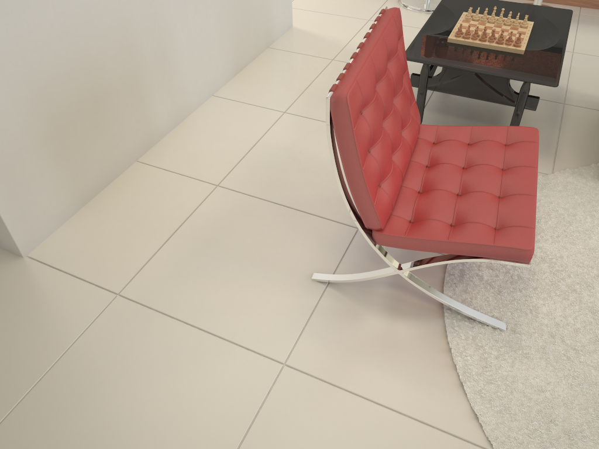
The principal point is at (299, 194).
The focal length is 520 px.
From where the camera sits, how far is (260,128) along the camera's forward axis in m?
2.77

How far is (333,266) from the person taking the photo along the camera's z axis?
202 centimetres

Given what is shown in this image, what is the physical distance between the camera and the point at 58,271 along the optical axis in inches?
80.3

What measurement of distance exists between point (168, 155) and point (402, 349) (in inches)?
59.3

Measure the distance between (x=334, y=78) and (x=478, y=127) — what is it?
4.21ft

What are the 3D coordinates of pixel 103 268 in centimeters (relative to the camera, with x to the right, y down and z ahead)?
(-78, 29, 205)

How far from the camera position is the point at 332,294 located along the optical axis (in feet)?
6.31

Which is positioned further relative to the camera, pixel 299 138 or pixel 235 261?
pixel 299 138

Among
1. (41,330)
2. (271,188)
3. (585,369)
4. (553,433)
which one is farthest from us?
(271,188)

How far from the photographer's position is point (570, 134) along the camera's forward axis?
2.66m

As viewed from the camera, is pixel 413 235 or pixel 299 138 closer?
pixel 413 235

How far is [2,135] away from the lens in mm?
1862

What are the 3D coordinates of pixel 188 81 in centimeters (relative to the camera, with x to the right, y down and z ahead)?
(-60, -61, 279)

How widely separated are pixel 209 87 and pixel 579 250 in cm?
207

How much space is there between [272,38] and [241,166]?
1394 mm

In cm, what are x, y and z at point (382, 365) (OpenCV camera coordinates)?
(27, 56, 170)

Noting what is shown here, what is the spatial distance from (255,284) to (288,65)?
1.79 m

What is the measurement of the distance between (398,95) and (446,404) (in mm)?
1054

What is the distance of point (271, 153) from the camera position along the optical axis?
2601 mm

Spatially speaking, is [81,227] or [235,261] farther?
[81,227]

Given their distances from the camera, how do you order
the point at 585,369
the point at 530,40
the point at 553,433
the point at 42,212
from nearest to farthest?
the point at 553,433 → the point at 585,369 → the point at 42,212 → the point at 530,40

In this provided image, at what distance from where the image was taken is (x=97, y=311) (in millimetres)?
1887

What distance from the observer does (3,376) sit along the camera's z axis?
1.70m
